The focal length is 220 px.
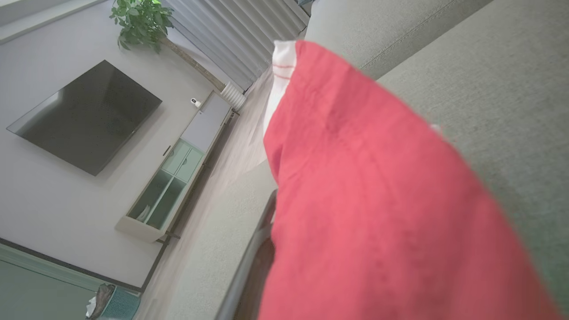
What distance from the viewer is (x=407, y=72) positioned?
9.89 inches

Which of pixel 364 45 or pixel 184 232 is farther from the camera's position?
pixel 184 232

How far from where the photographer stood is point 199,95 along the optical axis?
3.193 meters

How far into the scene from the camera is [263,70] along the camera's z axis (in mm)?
3781

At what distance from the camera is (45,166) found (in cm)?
174.2

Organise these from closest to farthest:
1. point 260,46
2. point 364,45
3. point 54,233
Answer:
point 364,45, point 54,233, point 260,46

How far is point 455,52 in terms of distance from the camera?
209 millimetres

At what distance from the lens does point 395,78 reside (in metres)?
0.264

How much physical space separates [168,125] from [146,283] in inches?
69.97

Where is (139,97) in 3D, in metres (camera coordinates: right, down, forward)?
(-1.681, -0.933, 2.495)

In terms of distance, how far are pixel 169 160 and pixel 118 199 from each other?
57.9 centimetres

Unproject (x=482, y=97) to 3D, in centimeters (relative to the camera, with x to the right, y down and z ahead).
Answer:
(14.6, -5.9, 15.6)

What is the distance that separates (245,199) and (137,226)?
1.930m

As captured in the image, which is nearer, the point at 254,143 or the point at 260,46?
the point at 254,143

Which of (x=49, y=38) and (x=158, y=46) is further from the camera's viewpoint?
(x=158, y=46)

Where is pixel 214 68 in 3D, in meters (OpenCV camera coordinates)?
(-1.190, -1.854, 3.683)

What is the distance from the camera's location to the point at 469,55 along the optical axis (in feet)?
0.625

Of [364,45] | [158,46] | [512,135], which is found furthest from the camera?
[158,46]

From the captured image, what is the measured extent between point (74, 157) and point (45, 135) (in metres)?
0.283

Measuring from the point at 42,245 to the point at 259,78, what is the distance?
10.897 feet

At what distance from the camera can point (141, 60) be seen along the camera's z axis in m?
2.761

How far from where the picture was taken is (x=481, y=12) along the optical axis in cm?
22.0

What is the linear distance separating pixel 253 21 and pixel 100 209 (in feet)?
10.332
